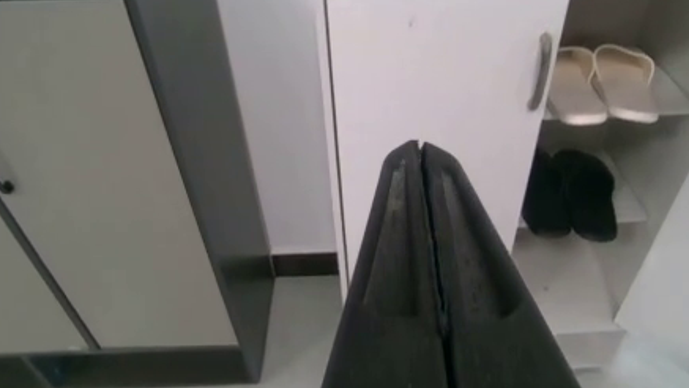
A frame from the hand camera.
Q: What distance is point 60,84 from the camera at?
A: 50.4 centimeters
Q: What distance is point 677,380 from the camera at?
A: 84.9 centimeters
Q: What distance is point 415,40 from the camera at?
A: 46.8 centimeters
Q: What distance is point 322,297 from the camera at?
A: 99.8 centimeters
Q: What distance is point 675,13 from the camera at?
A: 60.7 centimeters
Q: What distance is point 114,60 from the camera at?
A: 48.5 centimeters
